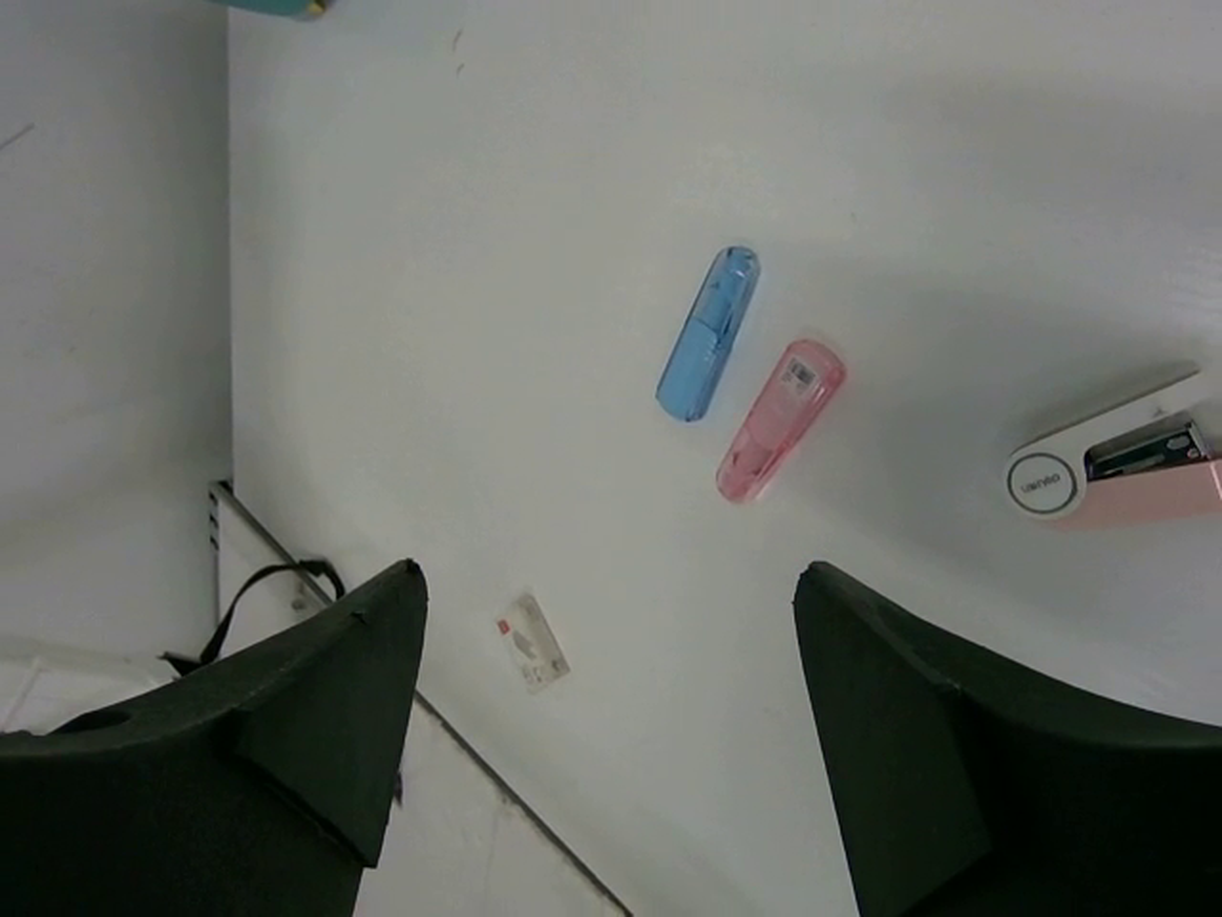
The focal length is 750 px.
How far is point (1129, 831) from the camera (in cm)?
5.5
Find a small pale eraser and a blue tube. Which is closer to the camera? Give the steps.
Small pale eraser: pixel (531, 640), depth ≈ 47.6 cm
Blue tube: pixel (707, 362), depth ≈ 35.1 cm
Compare the depths: 35.1 < 47.6
Closer: blue tube
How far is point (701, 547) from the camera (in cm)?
38.6
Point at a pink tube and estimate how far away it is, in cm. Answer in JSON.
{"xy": [781, 423], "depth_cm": 32.8}
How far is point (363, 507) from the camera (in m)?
0.63
